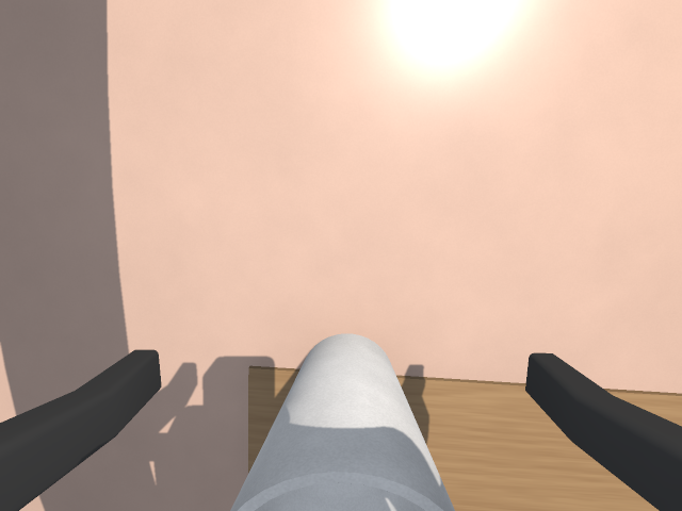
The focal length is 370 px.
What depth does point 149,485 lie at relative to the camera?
0.21 meters

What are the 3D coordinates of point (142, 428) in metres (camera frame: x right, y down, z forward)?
(-0.112, 0.097, 0.206)

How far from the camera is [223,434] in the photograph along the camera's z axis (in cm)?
20.5

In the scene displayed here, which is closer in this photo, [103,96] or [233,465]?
[103,96]

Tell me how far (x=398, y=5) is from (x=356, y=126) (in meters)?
0.05

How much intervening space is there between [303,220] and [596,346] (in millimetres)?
163

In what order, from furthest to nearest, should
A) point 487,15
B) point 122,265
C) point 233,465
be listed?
point 233,465, point 122,265, point 487,15

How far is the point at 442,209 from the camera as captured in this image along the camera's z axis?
6.97 inches

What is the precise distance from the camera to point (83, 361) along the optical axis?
0.652 feet

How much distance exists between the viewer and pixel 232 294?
0.19m

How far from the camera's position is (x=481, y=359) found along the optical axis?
0.19m

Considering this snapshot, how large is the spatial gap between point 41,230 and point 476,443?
25.3 centimetres

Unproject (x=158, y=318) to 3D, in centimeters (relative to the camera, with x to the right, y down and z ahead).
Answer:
(-9.6, 3.3, 19.3)

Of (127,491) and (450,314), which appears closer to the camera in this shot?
(450,314)

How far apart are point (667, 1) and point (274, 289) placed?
217mm

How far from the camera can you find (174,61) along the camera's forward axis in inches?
6.60

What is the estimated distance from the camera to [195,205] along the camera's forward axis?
0.592ft
